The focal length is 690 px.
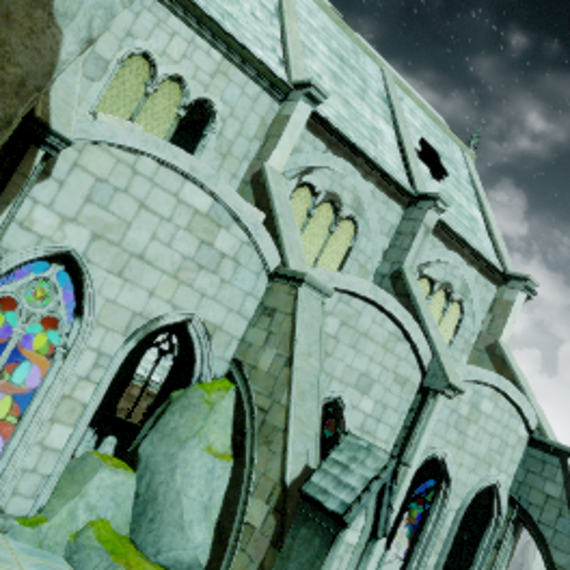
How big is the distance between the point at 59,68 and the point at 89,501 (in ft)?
26.9

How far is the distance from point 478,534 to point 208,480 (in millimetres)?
12276

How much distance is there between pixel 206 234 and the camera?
13.9 metres

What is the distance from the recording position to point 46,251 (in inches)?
478

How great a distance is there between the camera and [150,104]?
2429 centimetres

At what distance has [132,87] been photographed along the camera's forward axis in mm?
24252

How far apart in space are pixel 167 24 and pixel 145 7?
63cm

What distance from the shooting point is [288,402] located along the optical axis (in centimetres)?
1290

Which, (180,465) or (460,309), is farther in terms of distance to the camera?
(460,309)

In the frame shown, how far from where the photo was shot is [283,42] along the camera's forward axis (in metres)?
19.7

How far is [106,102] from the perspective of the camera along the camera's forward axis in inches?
984

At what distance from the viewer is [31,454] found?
496 inches

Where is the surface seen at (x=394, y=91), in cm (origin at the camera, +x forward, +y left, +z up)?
(2558, -416, 737)

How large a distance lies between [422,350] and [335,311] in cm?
320

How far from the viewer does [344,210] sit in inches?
805

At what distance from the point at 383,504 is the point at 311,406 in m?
2.62

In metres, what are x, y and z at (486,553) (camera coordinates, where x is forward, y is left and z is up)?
(21.32, -6.14, -8.04)

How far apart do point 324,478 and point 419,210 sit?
39.3 feet

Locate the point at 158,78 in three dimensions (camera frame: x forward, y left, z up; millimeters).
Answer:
(16297, 2997, 4975)

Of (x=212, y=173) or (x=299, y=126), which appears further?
(x=299, y=126)

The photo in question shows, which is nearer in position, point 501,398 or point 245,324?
point 245,324

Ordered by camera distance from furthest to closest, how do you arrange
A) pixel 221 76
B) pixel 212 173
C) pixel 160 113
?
pixel 160 113 → pixel 221 76 → pixel 212 173

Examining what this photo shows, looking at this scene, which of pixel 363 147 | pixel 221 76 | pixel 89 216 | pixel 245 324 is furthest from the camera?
pixel 363 147
